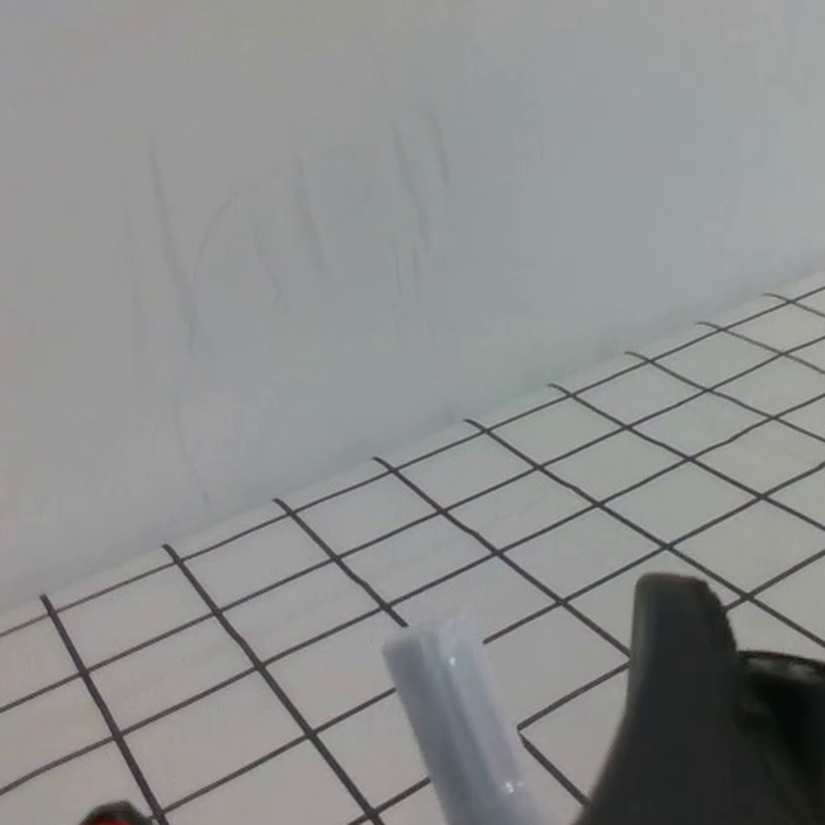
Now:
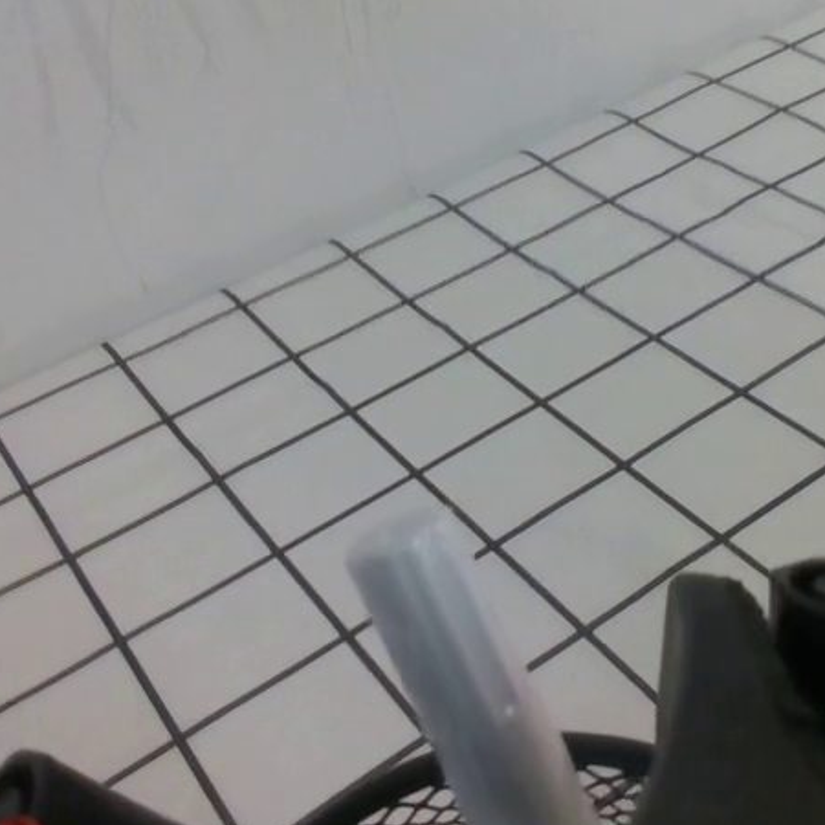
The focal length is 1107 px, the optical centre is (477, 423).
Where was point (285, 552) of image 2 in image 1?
[317, 734]
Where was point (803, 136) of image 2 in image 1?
[803, 376]
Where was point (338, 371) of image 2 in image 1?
[375, 571]
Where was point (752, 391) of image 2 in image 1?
[757, 596]
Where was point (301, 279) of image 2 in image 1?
[345, 491]
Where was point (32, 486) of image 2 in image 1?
[88, 670]
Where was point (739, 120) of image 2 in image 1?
[745, 362]
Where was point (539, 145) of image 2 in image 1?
[565, 379]
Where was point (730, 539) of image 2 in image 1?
hidden
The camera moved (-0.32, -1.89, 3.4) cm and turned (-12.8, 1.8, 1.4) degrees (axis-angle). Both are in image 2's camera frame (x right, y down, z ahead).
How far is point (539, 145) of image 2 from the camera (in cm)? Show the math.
Match in image 1: (565, 379)
Lens distortion: small
With the camera's turn undone = (565, 379) rotated by (12.8, -1.8, -1.4) degrees = (528, 123)
Shift in y = 123 - 145 = -22 px
Pixels from centre = 123 - 423 = -300 px
Depth = (focal length * move down - pixels from centre * move ahead) / shift = (1107 * (-1.89) - (-300) * 3.4) / (-22) = (-2092.23 - (-1020)) / (-22) = -1072.23 / (-22) = 48.7 cm
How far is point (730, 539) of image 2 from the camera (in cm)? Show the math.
Match in image 1: hidden, so can't triangulate
Depth by eye: about 30.0 cm
